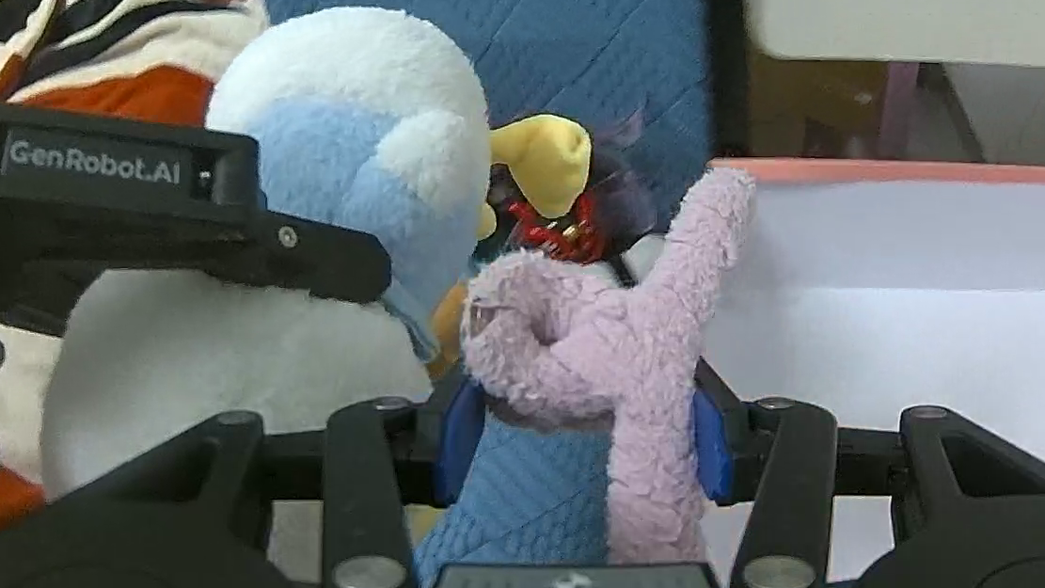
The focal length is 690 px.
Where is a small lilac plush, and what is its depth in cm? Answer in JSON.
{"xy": [572, 349], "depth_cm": 11.8}
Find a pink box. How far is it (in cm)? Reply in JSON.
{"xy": [1016, 298], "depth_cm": 41.0}
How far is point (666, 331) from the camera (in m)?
0.116
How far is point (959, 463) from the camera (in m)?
0.076
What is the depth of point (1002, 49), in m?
0.339
